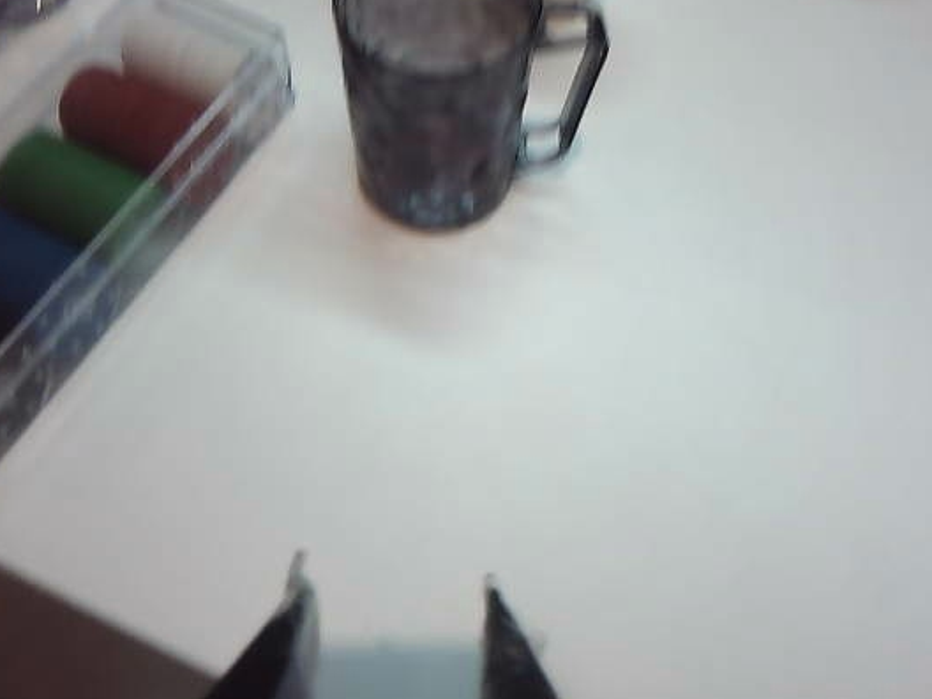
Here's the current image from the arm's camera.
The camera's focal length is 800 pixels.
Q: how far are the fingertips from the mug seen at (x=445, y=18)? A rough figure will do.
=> 0.29 m
